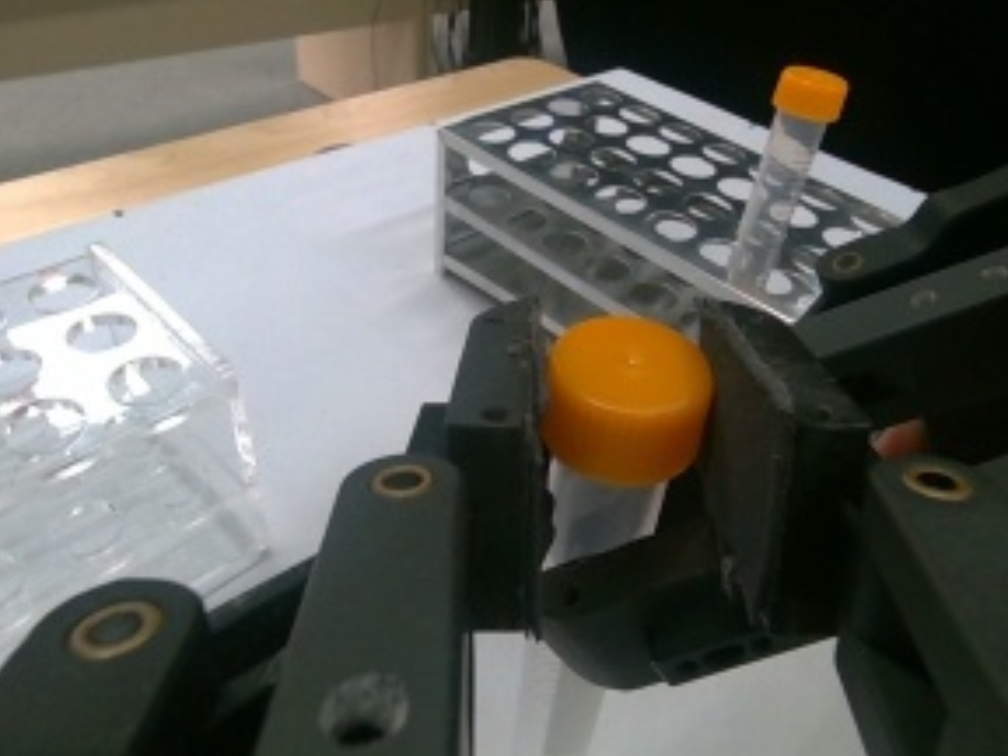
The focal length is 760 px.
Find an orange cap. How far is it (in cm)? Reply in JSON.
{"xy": [628, 369], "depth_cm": 9.4}
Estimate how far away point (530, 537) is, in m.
0.08
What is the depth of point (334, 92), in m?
2.05
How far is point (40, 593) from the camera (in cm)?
18.2
